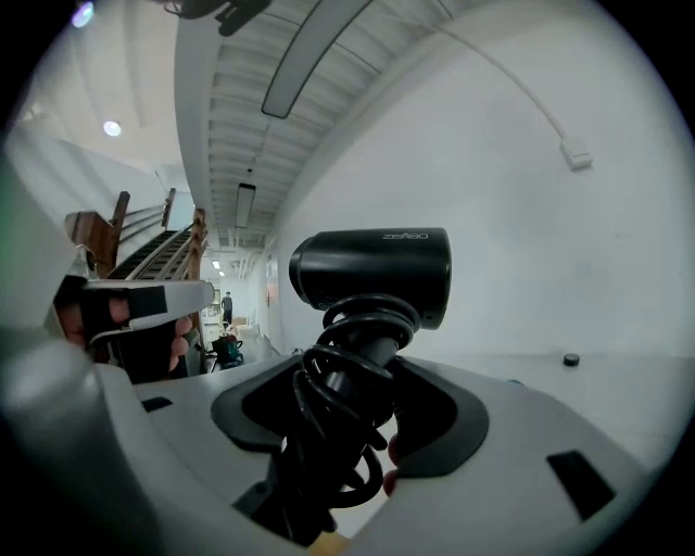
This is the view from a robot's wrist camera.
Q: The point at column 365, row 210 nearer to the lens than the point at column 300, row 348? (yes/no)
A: yes
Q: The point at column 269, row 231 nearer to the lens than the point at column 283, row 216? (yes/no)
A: no
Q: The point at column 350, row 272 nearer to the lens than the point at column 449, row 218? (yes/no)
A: yes
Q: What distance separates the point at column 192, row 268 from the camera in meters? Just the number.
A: 1.89
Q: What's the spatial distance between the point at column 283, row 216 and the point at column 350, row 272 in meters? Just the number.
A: 2.70
